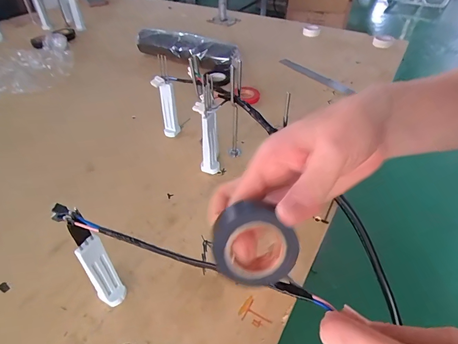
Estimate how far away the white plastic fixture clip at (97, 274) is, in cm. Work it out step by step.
Endpoints: (84, 241), (119, 304)
Physical span: about 7.1 cm
Span in pixels = sqrt((119 - 84)^2 + (304 - 241)^2) = 72 px
Focal length: about 320 px
Distance = focal length * physical span / span in pixels = 320 * 7.1 / 72 = 31.6 cm
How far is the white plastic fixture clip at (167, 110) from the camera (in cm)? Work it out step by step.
Endpoints: (158, 75), (174, 137)
Physical span: about 10.7 cm
Span in pixels = sqrt((174 - 158)^2 + (137 - 75)^2) = 64 px
Distance = focal length * physical span / span in pixels = 320 * 10.7 / 64 = 53.5 cm
